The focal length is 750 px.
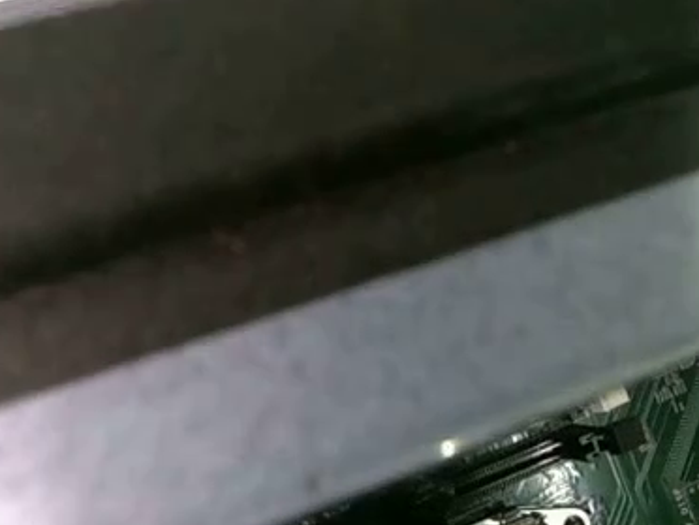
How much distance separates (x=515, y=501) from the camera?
0.176m

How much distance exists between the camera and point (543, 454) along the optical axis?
176mm

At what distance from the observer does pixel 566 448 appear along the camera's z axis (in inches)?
6.82

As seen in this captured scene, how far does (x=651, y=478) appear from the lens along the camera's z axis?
184mm
